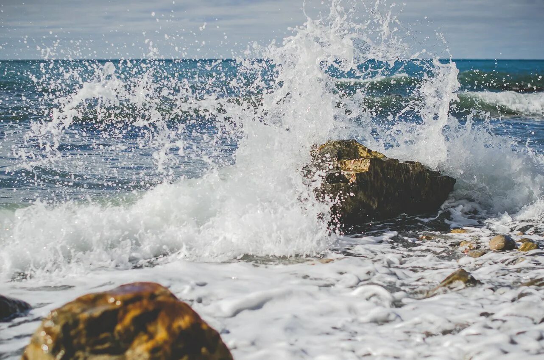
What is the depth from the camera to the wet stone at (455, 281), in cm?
328.3
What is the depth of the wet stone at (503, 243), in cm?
412.1
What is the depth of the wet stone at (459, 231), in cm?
468.0
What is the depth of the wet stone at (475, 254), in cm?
400.4
